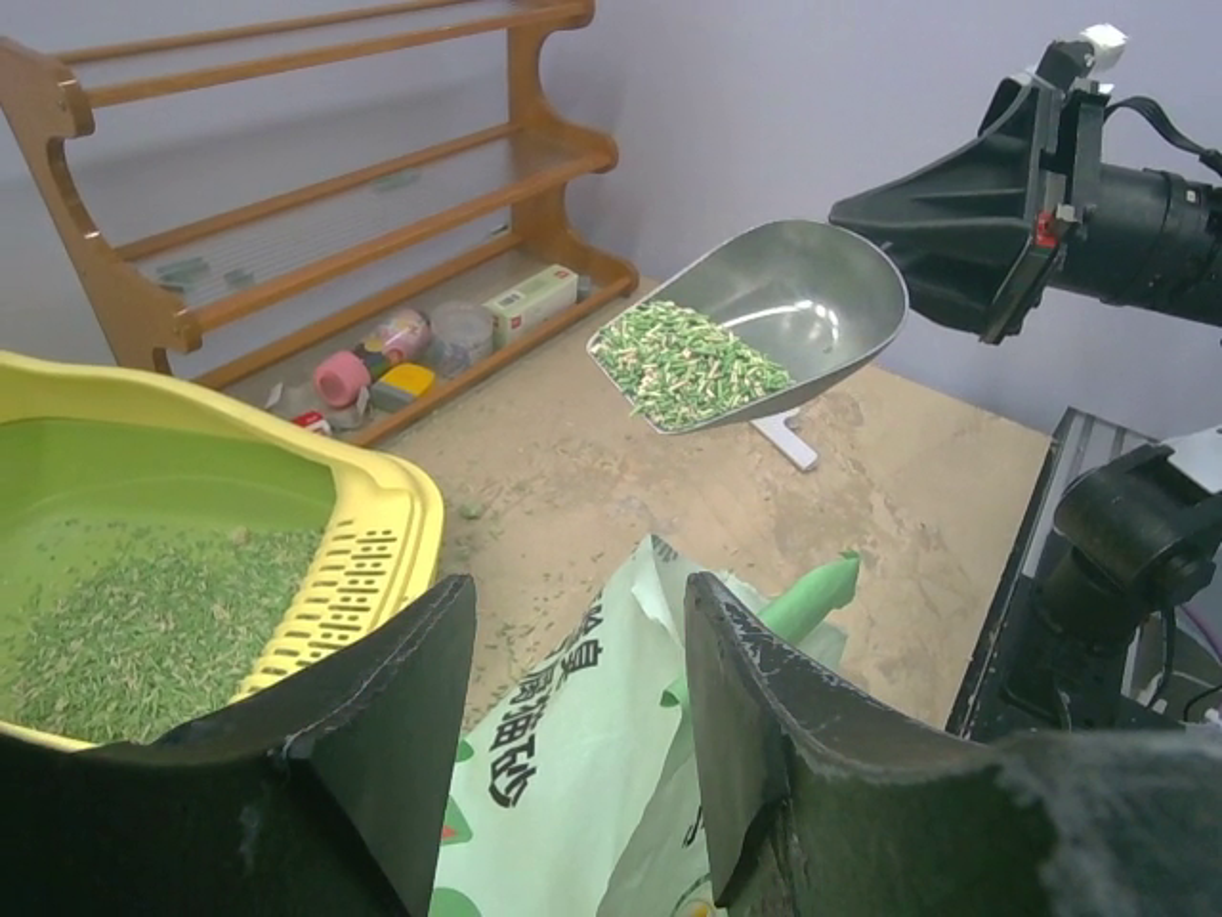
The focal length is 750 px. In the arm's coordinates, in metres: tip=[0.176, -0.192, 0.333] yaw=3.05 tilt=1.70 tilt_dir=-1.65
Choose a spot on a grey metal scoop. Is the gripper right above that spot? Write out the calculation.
Grey metal scoop: pixel (799, 287)
Where the gripper would land: (565, 864)
Gap right in the image ≈ 0.091 m
Gap up in the image ≈ 0.207 m
Image right, in the arm's axes = (cos(yaw), sin(yaw)) = (cos(3.05), sin(3.05)) = (-0.996, 0.091)
Image up, in the arm's axes = (-sin(yaw), cos(yaw)) = (-0.091, -0.996)
Move = gap right * image right + gap up * image up = 0.091 * (-0.996, 0.091) + 0.207 * (-0.091, -0.996) = (-0.109, -0.198) m
Target = tip + move = (0.176, -0.192) + (-0.109, -0.198) = (0.067, -0.390) m
Distance to move = sqrt((-0.109)^2 + (-0.198)^2) = 0.226 m
Lined up (within 0.02 m)? 0.226 >= 0.02, so no
